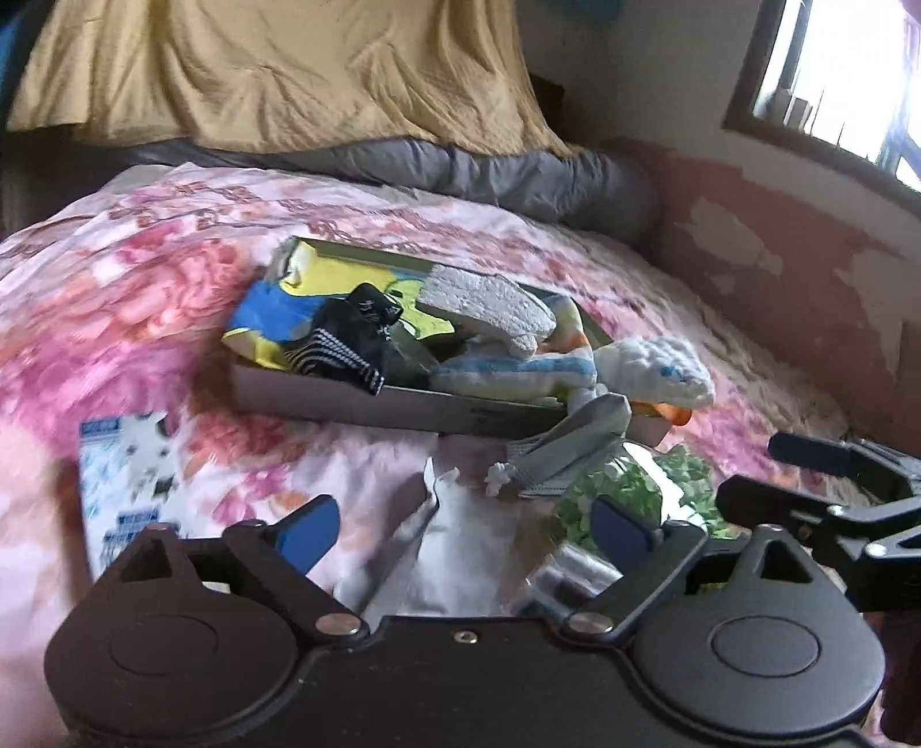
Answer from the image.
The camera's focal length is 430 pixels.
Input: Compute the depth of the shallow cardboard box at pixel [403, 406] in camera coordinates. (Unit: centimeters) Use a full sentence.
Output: The range from the camera to the shallow cardboard box at pixel [403, 406] is 27 centimeters.
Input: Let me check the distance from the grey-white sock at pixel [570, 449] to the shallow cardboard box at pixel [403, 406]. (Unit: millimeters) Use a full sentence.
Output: The vector from the grey-white sock at pixel [570, 449] to the shallow cardboard box at pixel [403, 406] has a length of 107 millimeters.
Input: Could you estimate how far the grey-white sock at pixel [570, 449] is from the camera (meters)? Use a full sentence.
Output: The grey-white sock at pixel [570, 449] appears at a camera distance of 0.25 meters.
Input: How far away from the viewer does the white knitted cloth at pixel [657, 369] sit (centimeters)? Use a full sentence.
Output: The white knitted cloth at pixel [657, 369] has a depth from the camera of 29 centimeters.
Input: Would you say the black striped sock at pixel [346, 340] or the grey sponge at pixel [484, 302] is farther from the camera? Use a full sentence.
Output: Of the black striped sock at pixel [346, 340] and the grey sponge at pixel [484, 302], the one with the larger depth is the grey sponge.
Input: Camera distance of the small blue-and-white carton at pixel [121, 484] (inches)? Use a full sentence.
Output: From the viewpoint of this photo, the small blue-and-white carton at pixel [121, 484] is 6 inches away.
